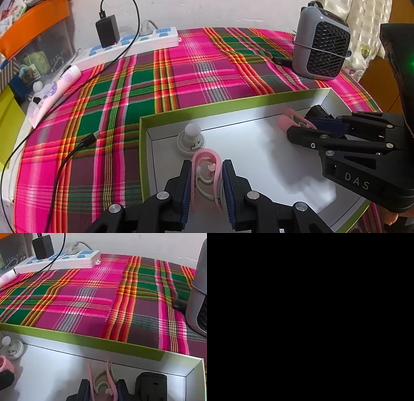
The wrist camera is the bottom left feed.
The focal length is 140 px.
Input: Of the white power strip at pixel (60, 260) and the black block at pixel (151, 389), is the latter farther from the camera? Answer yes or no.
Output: no
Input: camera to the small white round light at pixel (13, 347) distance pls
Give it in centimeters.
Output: 13.9 cm
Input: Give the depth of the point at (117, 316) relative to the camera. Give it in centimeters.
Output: 19.0 cm
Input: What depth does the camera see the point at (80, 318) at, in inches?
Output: 7.5 in
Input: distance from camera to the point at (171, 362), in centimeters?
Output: 11.0 cm
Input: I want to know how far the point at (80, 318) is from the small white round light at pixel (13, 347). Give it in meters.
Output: 0.093 m
